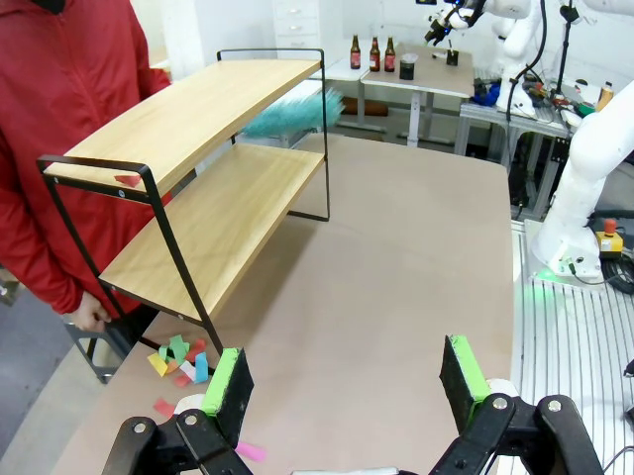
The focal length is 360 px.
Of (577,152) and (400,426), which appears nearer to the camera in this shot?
(400,426)

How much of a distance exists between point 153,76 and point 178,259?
0.564 m

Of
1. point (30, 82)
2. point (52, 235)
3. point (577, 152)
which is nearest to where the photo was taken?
point (30, 82)

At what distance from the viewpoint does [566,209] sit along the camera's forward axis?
0.708 meters

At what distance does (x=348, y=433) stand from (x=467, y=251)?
0.426m

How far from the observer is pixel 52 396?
127.1 cm

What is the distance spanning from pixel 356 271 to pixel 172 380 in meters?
0.370

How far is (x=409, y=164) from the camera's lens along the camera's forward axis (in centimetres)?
92.7

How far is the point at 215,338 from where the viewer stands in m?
0.412

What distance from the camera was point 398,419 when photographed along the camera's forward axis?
1.466 feet

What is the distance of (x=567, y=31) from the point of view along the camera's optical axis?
150.7cm

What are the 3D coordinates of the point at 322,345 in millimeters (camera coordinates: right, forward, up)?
(2, 542, -158)

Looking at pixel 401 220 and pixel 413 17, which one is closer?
pixel 401 220

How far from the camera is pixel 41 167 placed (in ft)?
1.054

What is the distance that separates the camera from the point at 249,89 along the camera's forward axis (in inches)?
17.09

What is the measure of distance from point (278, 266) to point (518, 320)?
1.759 ft

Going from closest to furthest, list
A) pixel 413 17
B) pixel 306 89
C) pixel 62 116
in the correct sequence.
pixel 62 116, pixel 306 89, pixel 413 17

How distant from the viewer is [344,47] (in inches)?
84.08

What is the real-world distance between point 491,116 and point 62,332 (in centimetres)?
256.0

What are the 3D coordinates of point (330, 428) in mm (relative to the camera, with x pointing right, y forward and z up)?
(12, 443, -250)

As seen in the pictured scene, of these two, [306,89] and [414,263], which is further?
[306,89]

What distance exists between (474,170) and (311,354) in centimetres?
67.5

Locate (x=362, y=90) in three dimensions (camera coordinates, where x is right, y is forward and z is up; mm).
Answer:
(336, 2787, 1270)
